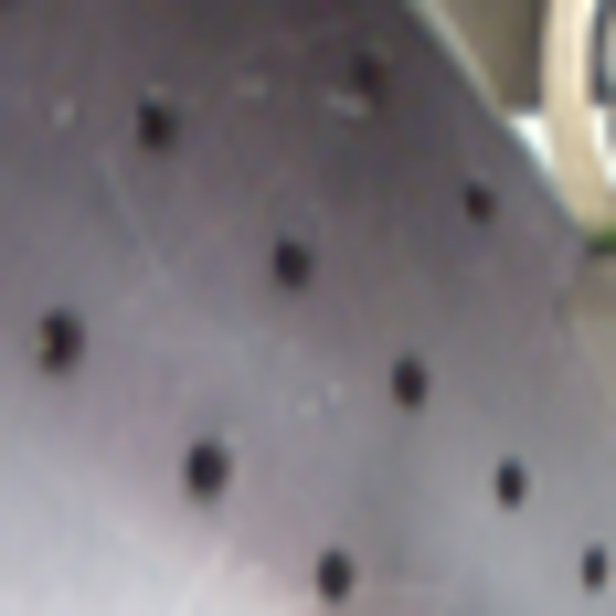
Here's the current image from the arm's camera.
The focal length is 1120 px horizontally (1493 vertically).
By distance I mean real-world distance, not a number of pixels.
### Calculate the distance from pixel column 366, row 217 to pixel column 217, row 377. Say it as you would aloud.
Twenty-eight millimetres.

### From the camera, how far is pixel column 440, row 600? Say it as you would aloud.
One hundred sixty-six millimetres.

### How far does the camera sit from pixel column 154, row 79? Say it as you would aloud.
One hundred thirty-nine millimetres.

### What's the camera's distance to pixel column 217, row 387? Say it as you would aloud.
One hundred forty-five millimetres.

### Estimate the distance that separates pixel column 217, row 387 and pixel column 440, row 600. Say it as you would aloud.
Forty-six millimetres.

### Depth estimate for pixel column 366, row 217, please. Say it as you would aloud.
One hundred fifty-seven millimetres.

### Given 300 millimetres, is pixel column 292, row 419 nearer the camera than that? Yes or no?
Yes.

